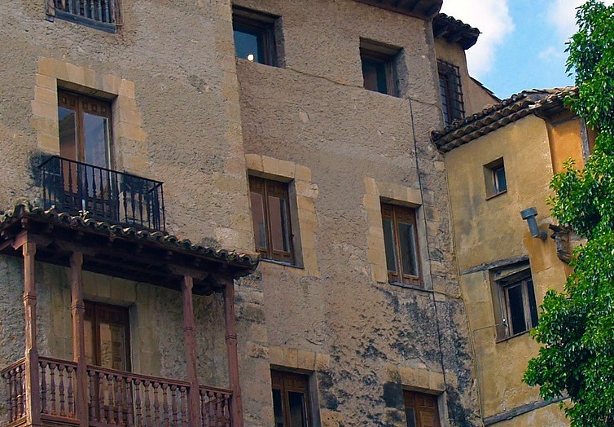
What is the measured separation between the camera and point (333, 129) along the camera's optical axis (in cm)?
2713

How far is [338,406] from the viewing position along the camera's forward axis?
24779mm

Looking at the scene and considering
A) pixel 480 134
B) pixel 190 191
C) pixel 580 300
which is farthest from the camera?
pixel 480 134

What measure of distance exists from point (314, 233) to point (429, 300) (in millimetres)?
2424

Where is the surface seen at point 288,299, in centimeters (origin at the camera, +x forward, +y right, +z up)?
(2499, -28, -131)

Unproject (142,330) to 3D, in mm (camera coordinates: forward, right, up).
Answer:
(22211, -2221, -1582)

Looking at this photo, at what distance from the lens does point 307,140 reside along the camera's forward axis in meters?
26.7

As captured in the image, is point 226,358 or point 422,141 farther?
point 422,141

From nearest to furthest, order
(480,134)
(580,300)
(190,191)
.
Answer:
(580,300) → (190,191) → (480,134)

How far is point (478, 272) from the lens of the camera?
89.8 ft

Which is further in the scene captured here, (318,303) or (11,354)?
(318,303)

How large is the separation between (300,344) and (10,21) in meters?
6.36

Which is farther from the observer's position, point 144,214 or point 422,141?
point 422,141

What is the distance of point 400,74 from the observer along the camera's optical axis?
28788mm

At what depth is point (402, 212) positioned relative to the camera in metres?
27.7

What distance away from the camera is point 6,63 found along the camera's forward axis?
889 inches

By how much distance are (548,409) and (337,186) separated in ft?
16.3

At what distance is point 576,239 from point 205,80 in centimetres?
655

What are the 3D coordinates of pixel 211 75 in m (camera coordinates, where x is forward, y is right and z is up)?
(24.68, -1.42, 2.06)

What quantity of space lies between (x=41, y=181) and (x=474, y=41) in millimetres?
11264

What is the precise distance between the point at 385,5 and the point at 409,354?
659cm

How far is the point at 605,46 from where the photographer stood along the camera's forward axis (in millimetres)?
19099

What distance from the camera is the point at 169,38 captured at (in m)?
24.5
